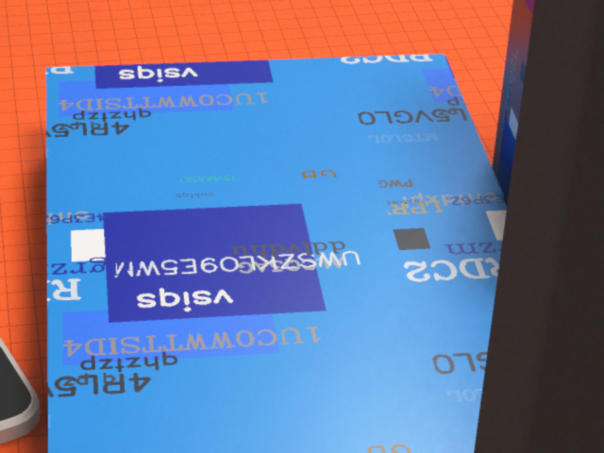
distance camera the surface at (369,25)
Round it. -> Depth: 67 centimeters.
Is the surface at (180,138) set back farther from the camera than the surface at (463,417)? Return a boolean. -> True
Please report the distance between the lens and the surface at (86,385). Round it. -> The depth is 43 centimeters.
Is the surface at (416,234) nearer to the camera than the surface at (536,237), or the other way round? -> The surface at (536,237) is closer.
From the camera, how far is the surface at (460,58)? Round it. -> Its depth is about 65 centimeters.
